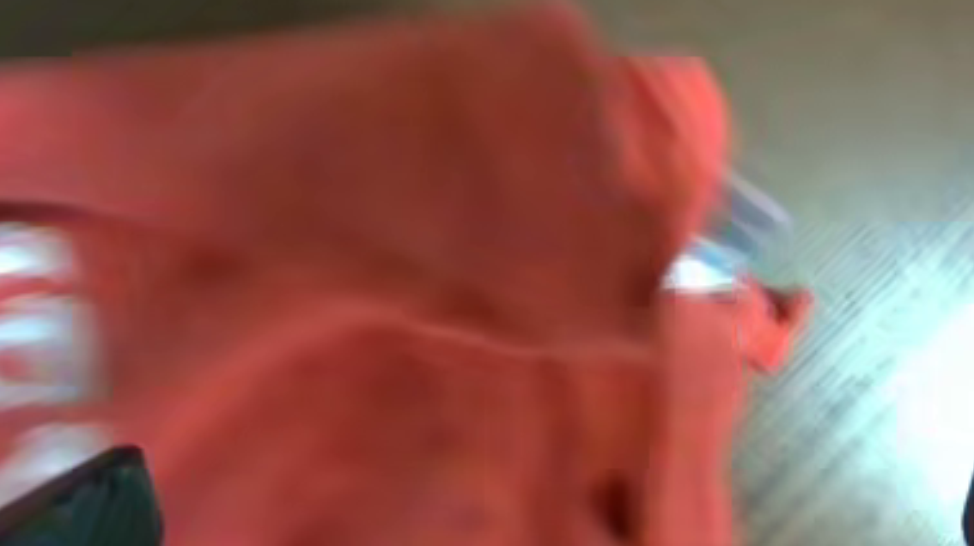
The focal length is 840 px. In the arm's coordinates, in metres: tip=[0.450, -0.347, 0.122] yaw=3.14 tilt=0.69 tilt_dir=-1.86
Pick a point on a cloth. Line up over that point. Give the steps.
Cloth: pixel (276, 256)
Where the gripper would land: (475, 431)
Gap right in the picture ≈ -0.040 m
Gap up in the picture ≈ 0.034 m
Picture right, in the arm's axes = (cos(yaw), sin(yaw)) = (cos(3.14), sin(3.14)) = (-1.000, 0.002)
Picture up, in the arm's axes = (-sin(yaw), cos(yaw)) = (-0.002, -1.000)
Move = gap right × picture right + gap up × picture up = -0.040 × (-1.000, 0.002) + 0.034 × (-0.002, -1.000) = (0.040, -0.034) m
New position = tip + move = (0.450, -0.347) + (0.040, -0.034) = (0.490, -0.381) m
Distance to move = √(0.040² + (-0.034)²) = 0.052 m
Lined up to begin with (within 0.02 m)? 0.052 ≥ 0.02, so no
